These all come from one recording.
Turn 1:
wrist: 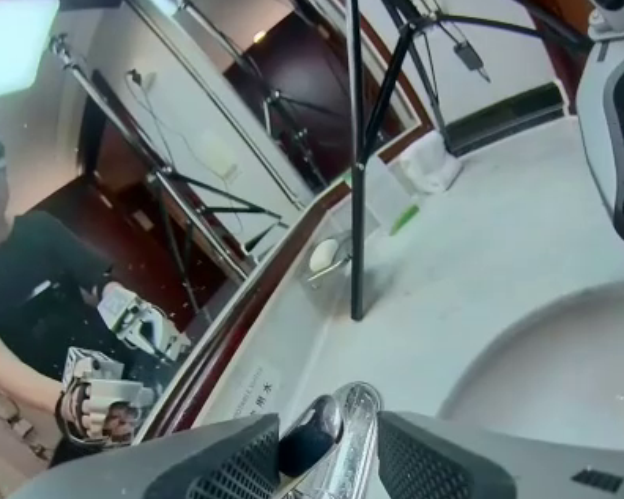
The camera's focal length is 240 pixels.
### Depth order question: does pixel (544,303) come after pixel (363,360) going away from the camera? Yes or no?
no

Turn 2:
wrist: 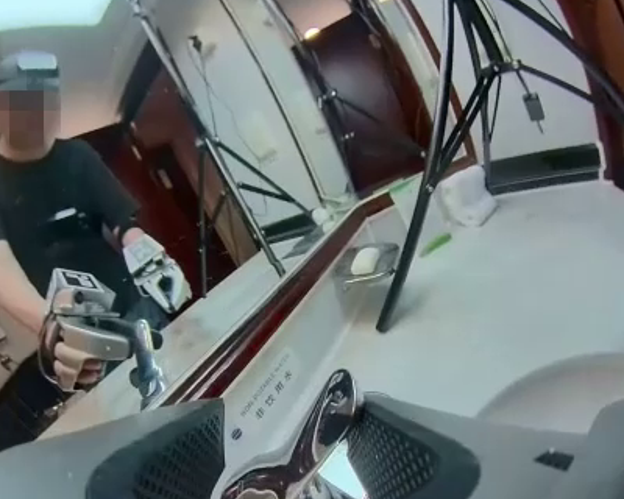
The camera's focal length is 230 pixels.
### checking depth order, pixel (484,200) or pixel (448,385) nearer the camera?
pixel (448,385)

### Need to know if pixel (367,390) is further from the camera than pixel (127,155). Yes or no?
no

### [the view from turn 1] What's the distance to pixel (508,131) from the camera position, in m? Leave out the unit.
0.482

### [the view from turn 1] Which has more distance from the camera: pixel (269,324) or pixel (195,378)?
pixel (269,324)

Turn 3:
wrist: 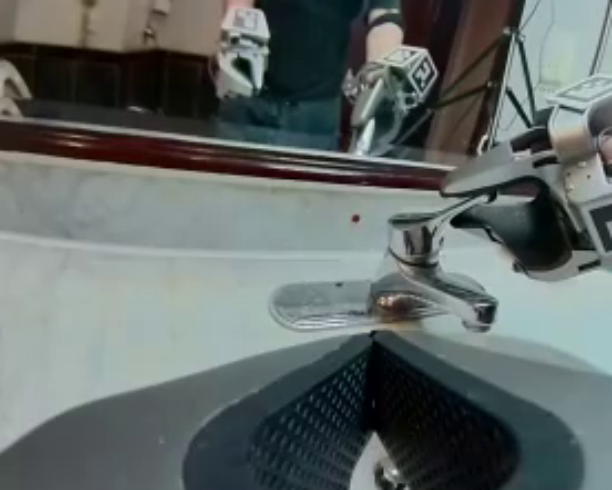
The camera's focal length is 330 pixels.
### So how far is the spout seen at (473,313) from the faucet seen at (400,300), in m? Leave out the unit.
0.113

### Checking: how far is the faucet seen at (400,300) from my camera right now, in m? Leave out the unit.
0.354

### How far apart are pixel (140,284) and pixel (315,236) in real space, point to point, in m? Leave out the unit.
0.203

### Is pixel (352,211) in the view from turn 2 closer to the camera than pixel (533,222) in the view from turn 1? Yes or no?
no

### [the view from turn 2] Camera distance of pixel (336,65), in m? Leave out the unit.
0.633

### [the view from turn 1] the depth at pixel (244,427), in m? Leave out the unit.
0.081

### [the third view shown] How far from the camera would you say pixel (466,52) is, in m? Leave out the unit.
1.405

